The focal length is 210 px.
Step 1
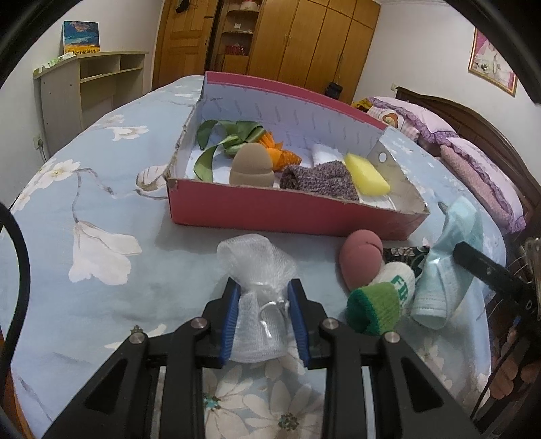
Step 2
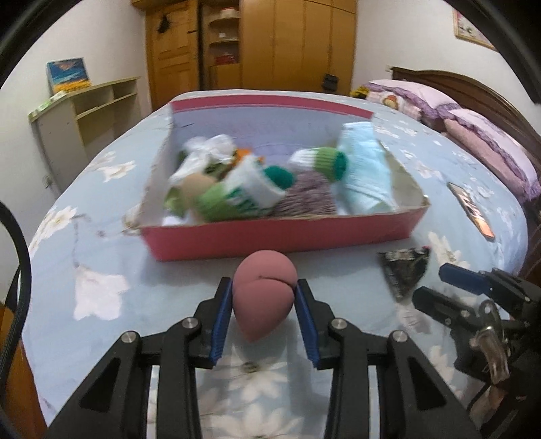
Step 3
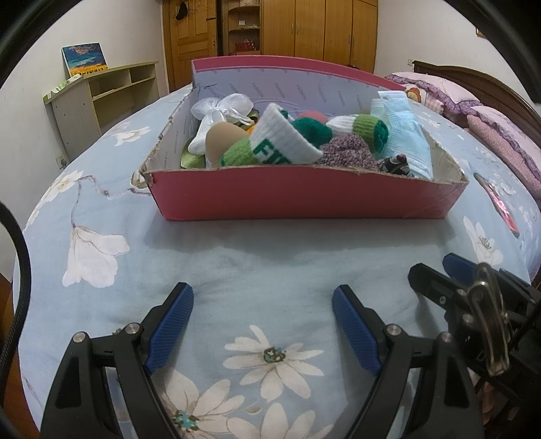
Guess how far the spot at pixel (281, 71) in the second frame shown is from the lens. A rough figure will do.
2.13 m
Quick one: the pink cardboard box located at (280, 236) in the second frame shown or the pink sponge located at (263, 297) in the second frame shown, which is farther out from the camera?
the pink cardboard box
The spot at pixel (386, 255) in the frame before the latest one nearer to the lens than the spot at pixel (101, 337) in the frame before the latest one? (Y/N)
N
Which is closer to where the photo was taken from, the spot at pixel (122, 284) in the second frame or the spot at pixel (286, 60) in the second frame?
the spot at pixel (122, 284) in the second frame
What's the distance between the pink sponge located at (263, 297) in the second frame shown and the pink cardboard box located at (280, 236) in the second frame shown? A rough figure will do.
0.06 m
